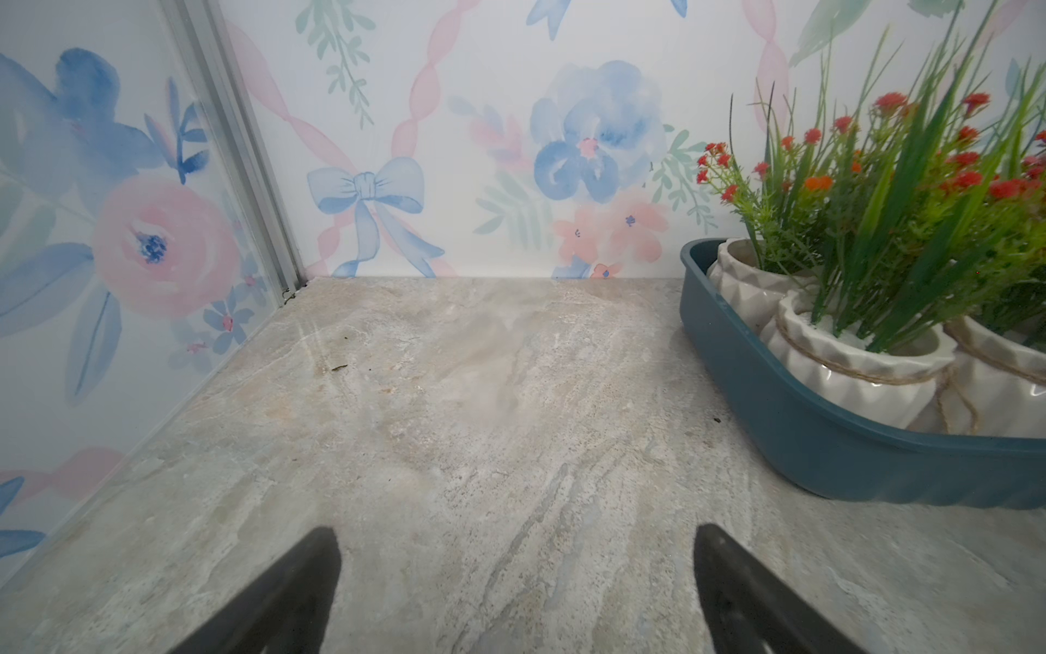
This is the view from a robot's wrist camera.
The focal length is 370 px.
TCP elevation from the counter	11 cm
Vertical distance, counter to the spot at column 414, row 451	0 cm
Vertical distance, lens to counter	21 cm
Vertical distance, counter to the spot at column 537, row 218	6 cm
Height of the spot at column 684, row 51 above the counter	22 cm
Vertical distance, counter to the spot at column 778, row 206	13 cm
